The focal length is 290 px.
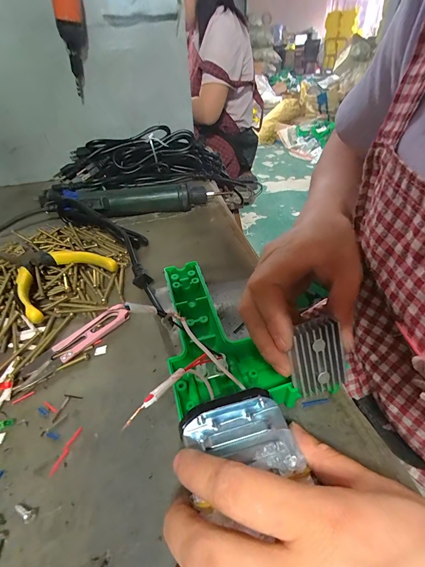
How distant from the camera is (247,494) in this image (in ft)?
0.37

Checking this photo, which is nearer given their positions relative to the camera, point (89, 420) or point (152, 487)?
point (152, 487)

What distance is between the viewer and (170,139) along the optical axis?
0.56 metres

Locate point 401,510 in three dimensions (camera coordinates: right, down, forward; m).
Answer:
(0.070, 0.084, 0.107)

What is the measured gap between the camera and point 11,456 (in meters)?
0.19

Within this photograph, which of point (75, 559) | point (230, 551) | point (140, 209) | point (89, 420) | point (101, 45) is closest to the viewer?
point (230, 551)

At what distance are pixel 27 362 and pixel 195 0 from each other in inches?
40.96

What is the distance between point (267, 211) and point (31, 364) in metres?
1.96

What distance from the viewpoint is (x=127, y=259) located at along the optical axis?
0.35m

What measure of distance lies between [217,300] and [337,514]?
197 mm

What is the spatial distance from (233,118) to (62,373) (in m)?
1.03

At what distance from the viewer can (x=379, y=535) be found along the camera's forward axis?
0.323ft

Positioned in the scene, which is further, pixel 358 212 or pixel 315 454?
pixel 358 212

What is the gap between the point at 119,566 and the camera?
142mm

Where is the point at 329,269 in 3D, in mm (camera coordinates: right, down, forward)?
(78, -9, 190)

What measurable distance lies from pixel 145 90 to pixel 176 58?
93mm

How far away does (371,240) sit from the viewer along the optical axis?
0.19m

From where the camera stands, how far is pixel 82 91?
0.52 meters

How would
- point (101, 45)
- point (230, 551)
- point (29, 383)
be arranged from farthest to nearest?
1. point (101, 45)
2. point (29, 383)
3. point (230, 551)

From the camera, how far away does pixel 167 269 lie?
27.7 cm

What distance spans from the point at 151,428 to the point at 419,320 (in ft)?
0.57

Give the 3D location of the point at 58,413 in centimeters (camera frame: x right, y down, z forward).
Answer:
(-10.9, 9.2, 20.4)
